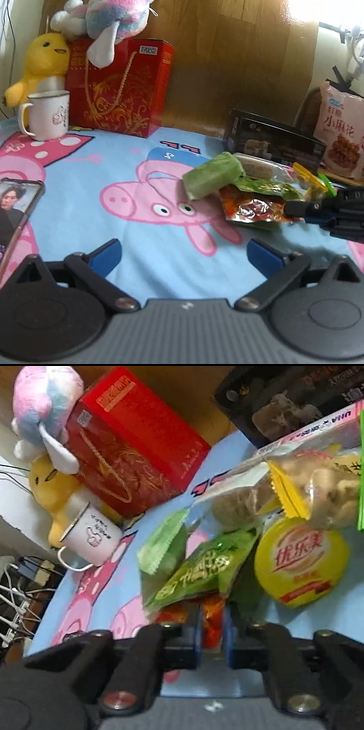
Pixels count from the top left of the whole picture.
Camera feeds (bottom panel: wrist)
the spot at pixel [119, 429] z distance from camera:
15.2 inches
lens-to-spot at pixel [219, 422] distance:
18.1 inches
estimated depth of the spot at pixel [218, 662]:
6.3 inches
